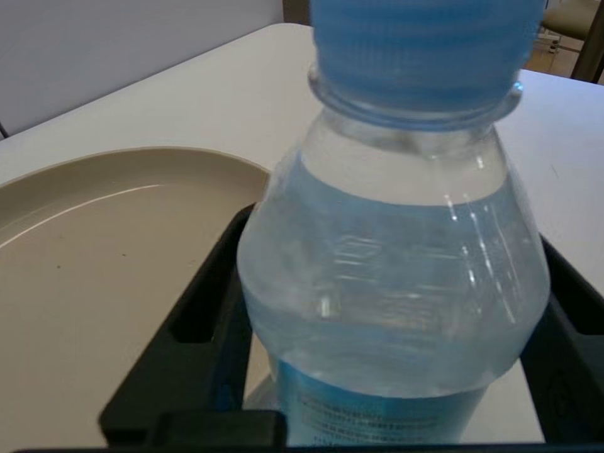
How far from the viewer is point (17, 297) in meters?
0.232

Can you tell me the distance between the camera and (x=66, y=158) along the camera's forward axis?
35.1 centimetres

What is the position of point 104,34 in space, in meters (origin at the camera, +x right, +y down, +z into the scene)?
(-0.192, -0.188, 0.421)

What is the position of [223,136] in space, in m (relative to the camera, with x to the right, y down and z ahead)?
(-0.069, -0.080, 0.372)

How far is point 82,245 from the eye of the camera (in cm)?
26.0

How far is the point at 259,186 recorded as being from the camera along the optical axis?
27.0 cm

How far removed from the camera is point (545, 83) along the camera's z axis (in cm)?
43.8

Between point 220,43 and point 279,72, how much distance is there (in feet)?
0.407

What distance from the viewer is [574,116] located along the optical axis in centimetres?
37.8

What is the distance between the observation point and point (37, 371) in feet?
0.655

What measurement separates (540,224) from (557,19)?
193.5cm

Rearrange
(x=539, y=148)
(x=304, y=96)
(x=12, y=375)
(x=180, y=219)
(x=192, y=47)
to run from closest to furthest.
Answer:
1. (x=12, y=375)
2. (x=180, y=219)
3. (x=539, y=148)
4. (x=304, y=96)
5. (x=192, y=47)

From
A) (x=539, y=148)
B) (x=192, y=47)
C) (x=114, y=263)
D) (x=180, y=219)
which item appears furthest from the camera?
(x=192, y=47)

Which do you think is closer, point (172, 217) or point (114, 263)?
point (114, 263)

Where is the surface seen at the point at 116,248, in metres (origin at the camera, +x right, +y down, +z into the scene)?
(-0.111, 0.014, 0.257)

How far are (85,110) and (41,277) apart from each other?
9.16 inches

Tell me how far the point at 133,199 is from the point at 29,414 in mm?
145

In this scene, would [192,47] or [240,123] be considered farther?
[192,47]

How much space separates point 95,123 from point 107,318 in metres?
0.242

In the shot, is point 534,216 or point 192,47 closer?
point 534,216

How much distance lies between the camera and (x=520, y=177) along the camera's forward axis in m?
0.303

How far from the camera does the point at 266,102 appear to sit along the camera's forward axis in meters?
0.422

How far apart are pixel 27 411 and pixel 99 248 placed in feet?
0.322
